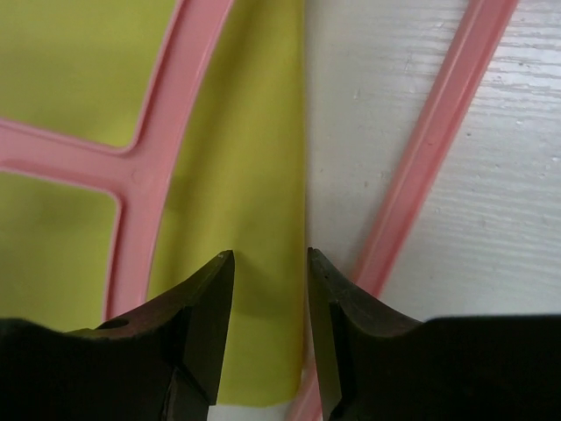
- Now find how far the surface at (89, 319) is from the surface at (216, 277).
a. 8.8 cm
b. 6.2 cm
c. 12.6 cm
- c
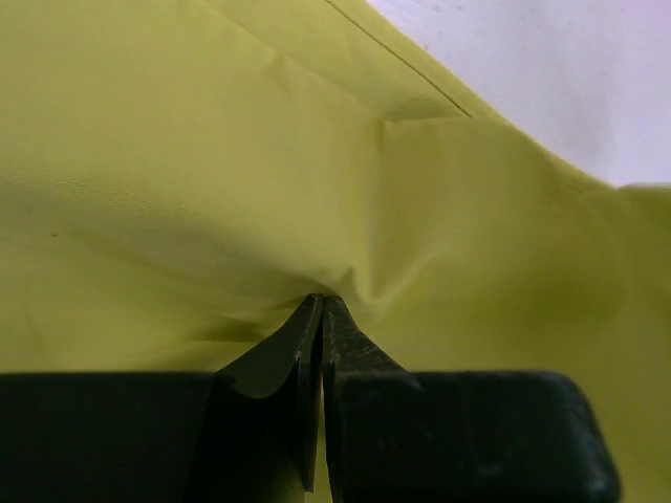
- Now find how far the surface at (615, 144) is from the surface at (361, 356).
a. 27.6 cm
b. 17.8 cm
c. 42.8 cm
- a
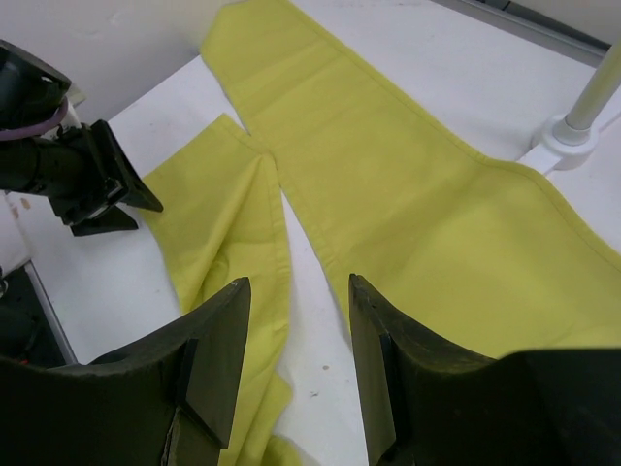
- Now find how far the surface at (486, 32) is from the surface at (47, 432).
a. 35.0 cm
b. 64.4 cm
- b
